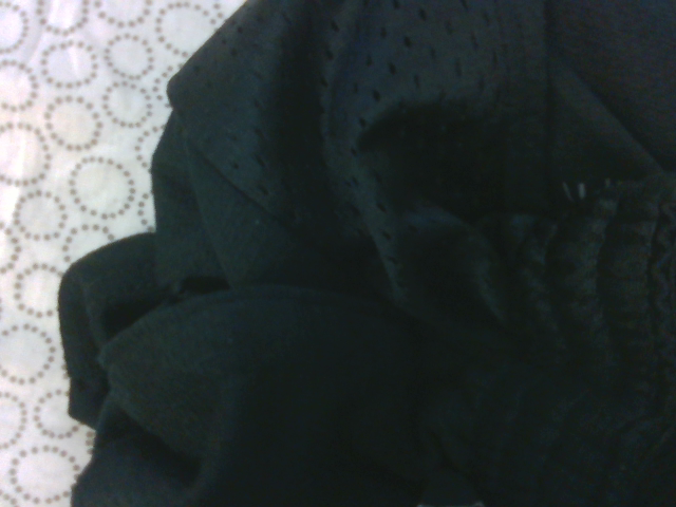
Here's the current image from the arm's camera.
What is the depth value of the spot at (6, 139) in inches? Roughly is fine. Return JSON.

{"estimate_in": 7}

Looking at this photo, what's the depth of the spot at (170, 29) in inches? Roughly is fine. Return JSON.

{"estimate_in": 7}

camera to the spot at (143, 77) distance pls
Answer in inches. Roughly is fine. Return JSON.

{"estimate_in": 7}

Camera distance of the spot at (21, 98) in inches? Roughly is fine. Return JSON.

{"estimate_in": 7}

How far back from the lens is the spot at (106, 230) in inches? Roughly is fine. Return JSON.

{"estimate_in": 7}

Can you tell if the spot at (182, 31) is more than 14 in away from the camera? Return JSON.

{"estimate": false}

